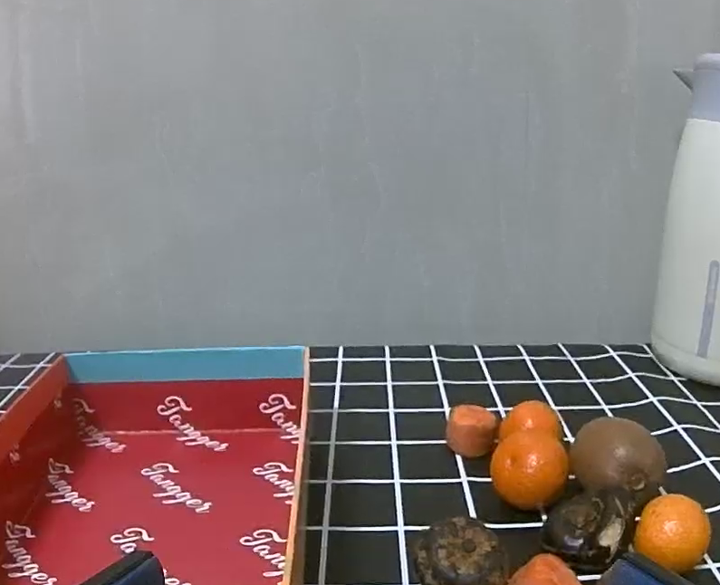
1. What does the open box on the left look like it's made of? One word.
Cardboard
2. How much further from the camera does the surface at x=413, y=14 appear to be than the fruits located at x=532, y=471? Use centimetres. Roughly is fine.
23 cm farther.
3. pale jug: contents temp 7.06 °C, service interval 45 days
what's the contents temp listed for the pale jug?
The contents temp is listed as 7.06 °C.
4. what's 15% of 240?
It's 36
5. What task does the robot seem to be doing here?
It looks set up to move the fruits and vegetables into the empty box.
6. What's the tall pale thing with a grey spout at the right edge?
A jug or kettle
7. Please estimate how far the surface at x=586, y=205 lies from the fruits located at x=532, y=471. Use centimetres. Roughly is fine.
Estimated: 34 cm.
